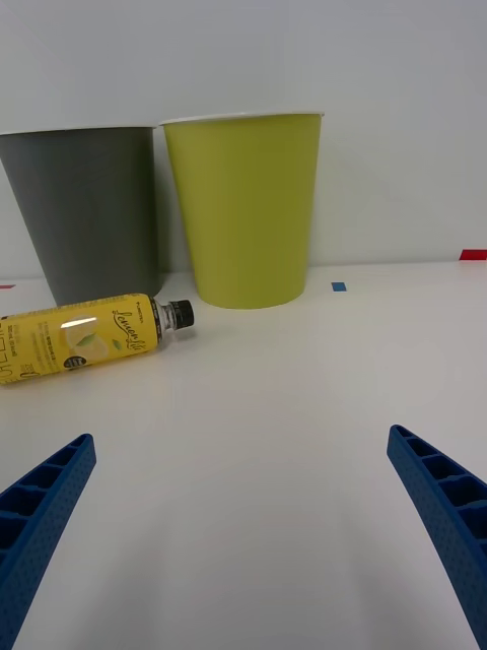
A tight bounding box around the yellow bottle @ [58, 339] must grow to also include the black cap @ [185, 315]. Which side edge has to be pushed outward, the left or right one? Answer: Right
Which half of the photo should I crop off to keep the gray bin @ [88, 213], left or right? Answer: Right
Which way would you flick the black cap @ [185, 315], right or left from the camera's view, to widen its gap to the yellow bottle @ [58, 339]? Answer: Right
